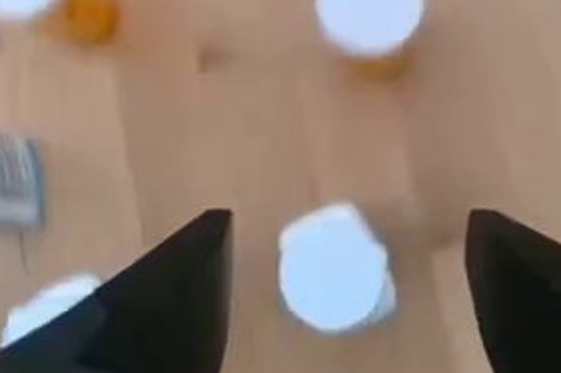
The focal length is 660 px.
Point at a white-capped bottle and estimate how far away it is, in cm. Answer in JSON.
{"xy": [336, 266], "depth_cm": 23.4}
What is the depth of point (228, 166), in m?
0.330
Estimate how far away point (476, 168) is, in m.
0.314
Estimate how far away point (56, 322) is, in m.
0.067
